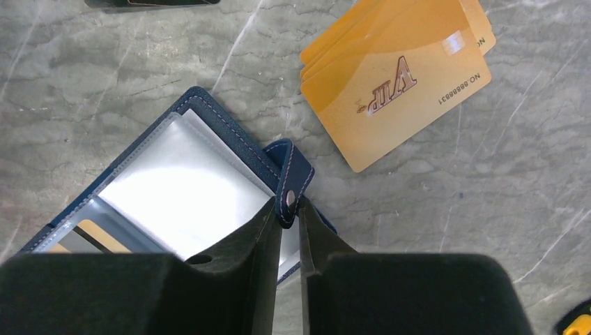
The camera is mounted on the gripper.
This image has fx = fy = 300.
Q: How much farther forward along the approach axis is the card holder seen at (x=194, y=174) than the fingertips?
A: 0.7 cm
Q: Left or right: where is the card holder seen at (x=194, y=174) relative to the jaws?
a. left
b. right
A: a.
